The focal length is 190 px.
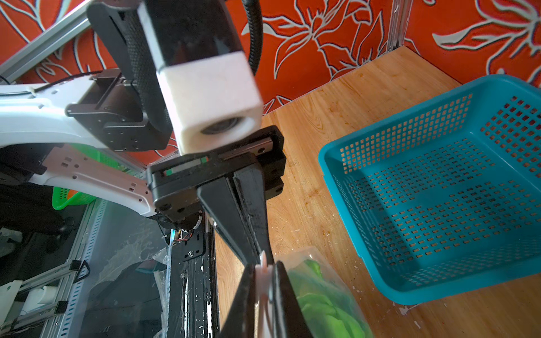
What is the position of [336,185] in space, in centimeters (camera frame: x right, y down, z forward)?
(13.2, 3.5, 35.0)

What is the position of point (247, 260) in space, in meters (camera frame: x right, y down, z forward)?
(-0.010, 0.054, 0.114)

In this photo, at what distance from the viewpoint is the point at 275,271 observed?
84 mm

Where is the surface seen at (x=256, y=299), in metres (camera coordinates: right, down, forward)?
(-0.004, 0.056, 0.084)

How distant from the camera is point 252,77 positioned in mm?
68

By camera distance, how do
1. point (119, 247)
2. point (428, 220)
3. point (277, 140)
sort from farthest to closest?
point (119, 247)
point (428, 220)
point (277, 140)

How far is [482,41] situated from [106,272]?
112.2 centimetres

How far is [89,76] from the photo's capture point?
7.99 inches

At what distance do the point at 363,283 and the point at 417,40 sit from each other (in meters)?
0.638

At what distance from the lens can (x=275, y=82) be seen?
654 mm

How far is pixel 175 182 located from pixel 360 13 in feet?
2.267

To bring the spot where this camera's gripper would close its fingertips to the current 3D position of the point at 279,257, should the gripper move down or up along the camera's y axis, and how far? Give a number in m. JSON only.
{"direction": "down", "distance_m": 0.142}

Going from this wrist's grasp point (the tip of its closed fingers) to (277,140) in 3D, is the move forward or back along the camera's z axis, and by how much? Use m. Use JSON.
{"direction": "forward", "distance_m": 0.050}

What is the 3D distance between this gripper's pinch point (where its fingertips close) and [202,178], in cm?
6.6

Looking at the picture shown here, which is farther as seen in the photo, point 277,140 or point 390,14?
point 390,14

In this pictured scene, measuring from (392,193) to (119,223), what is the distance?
0.851m

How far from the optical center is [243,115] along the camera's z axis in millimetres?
68

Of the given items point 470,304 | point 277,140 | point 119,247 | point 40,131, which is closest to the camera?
point 277,140

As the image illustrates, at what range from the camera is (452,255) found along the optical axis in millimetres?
322

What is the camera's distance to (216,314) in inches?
16.46

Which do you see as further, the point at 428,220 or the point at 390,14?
the point at 390,14

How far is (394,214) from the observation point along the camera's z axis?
38.2 cm

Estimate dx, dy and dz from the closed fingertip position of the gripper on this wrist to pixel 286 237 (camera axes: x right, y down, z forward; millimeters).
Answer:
(49, 108, 346)

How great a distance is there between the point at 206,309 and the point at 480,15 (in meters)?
0.827

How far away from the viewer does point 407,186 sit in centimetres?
39.7

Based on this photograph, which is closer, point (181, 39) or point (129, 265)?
point (181, 39)

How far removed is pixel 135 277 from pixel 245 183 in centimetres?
61.8
